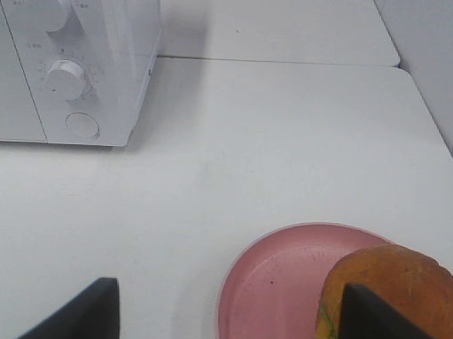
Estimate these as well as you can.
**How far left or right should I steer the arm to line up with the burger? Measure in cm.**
11.8 centimetres to the right.

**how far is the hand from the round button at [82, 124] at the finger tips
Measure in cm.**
43.5 centimetres.

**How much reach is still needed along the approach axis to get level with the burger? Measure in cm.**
15.2 centimetres.

